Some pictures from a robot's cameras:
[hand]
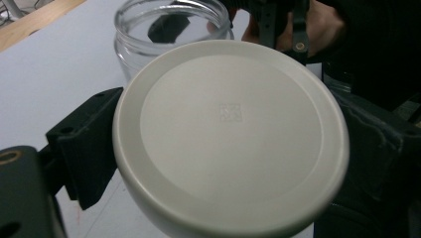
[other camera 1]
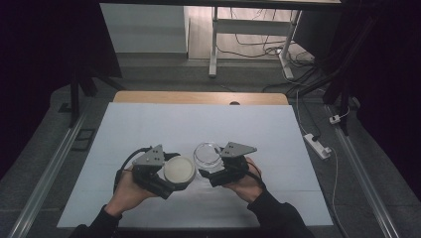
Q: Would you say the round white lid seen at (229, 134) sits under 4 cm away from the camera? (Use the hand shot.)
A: Nope
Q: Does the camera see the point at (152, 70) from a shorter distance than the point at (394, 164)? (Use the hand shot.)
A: Nope
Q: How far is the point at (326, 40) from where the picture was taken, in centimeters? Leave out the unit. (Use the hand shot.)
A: 22.6
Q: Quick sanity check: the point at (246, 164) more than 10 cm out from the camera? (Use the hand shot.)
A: Nope
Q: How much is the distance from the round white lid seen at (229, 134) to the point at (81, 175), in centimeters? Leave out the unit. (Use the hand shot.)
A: 4.9
